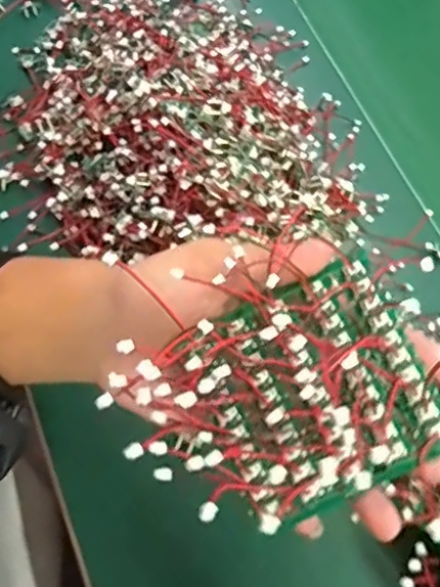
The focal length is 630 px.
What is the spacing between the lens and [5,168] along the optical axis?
1.468ft

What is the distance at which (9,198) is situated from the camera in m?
0.447

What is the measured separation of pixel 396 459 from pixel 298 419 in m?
0.039

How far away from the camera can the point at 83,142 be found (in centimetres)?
43.9

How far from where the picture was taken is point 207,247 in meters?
0.275

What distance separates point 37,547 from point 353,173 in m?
0.359

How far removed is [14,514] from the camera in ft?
1.658

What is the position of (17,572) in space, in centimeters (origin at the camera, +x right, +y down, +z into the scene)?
(-14.3, 18.7, 50.8)

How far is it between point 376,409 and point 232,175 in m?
0.179

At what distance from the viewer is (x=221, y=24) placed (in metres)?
0.471

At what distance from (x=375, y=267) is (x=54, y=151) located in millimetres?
241

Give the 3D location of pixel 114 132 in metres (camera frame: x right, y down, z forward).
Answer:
(-0.073, -0.111, 0.417)

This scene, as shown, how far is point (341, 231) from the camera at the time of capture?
445mm

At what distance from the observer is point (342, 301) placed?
0.268 metres

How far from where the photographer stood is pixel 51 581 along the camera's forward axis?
1.739 ft

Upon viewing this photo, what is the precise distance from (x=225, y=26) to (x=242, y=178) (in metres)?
0.166

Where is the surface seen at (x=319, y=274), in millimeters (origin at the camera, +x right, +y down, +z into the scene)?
(41, -10, 266)
